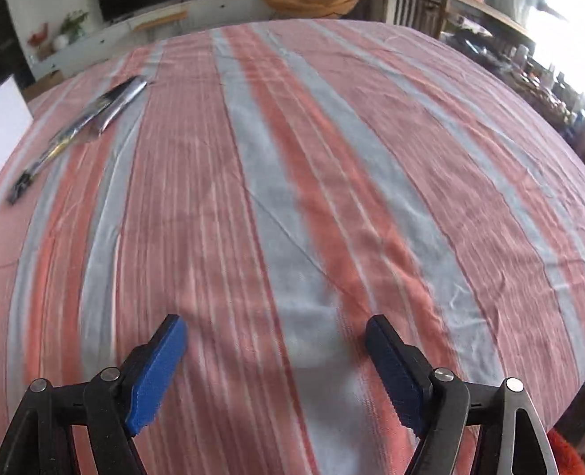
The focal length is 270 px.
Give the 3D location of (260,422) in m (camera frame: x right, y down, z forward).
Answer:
(-0.011, 0.070, 0.086)

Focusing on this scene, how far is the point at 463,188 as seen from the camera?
15.9 cm

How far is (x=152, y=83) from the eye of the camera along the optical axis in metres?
0.250

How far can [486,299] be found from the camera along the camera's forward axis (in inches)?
4.52

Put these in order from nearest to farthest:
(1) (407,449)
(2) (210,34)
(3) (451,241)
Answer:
(1) (407,449)
(3) (451,241)
(2) (210,34)

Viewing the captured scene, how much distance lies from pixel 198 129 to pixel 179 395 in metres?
0.176

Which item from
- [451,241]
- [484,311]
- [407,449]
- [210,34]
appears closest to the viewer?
[407,449]

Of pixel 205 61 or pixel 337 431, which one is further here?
pixel 205 61

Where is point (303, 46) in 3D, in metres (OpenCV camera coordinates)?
(0.019, -0.256, 0.304)

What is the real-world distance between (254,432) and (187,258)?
85 mm

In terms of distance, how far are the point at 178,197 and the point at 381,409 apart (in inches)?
5.87

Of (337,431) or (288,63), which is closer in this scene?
(337,431)

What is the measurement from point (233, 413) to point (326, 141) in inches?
6.57

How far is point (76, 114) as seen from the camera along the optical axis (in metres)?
0.228

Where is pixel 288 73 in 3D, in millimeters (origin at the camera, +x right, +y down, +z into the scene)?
(-2, -170, 247)

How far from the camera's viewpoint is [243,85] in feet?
0.750

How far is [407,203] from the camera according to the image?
14.9 cm

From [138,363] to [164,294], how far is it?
47mm

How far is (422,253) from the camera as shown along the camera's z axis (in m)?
0.130

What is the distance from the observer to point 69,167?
0.170 metres

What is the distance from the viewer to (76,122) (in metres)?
0.200

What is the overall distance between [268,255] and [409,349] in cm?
7.5

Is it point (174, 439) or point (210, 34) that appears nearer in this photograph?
point (174, 439)
